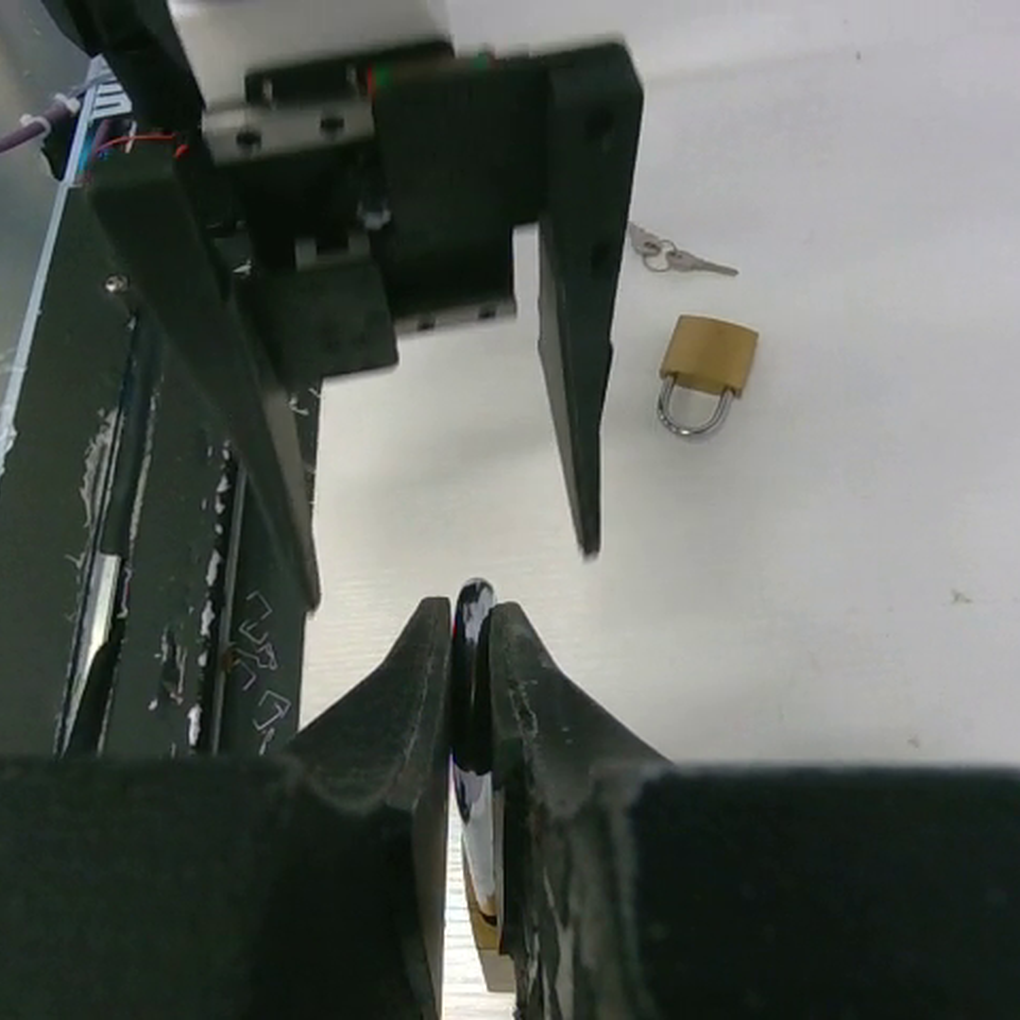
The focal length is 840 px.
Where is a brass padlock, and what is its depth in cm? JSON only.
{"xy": [708, 360], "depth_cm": 37.1}
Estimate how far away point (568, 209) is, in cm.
20.2
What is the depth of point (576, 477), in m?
0.23
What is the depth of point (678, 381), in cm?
37.7
